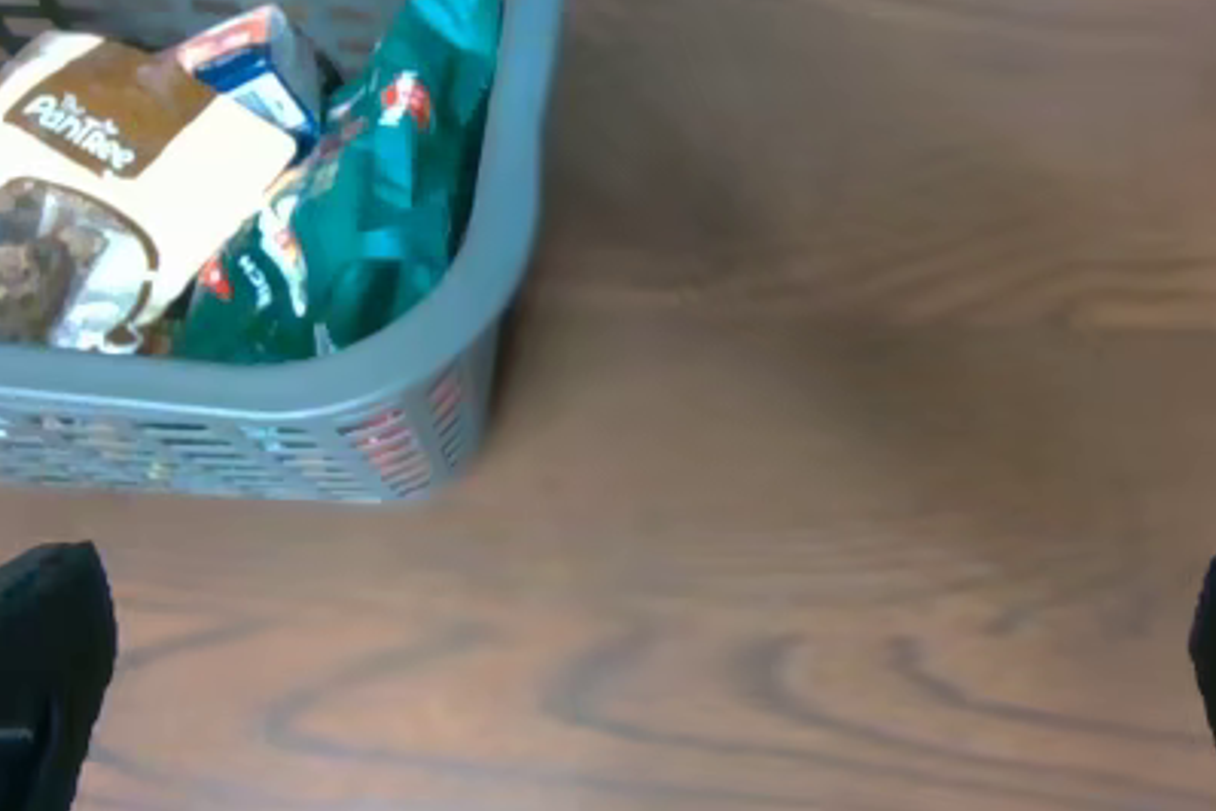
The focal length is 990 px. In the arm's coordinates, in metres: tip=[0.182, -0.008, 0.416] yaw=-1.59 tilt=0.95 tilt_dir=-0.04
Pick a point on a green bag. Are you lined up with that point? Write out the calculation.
Green bag: at (339, 257)
Going straight down, the gripper lands at: (631, 788)
Gap right in the picture ≈ -0.120 m
Gap up in the picture ≈ 0.177 m
Picture right, in the arm's axes = (cos(yaw), sin(yaw)) = (cos(-1.59), sin(-1.59)) = (-0.019, -1.000)
Picture up, in the arm's axes = (-sin(yaw), cos(yaw)) = (1.000, -0.019)
Move = gap right · picture right + gap up · picture up = -0.120 · (-0.019, -1.000) + 0.177 · (1.000, -0.019) = (0.179, 0.117) m
Target = tip + move = (0.182, -0.008) + (0.179, 0.117) = (0.361, 0.109) m
Distance to move = √(0.179² + 0.117²) = 0.214 m
Lined up (within 0.02 m)? 0.214 ≥ 0.02, so no
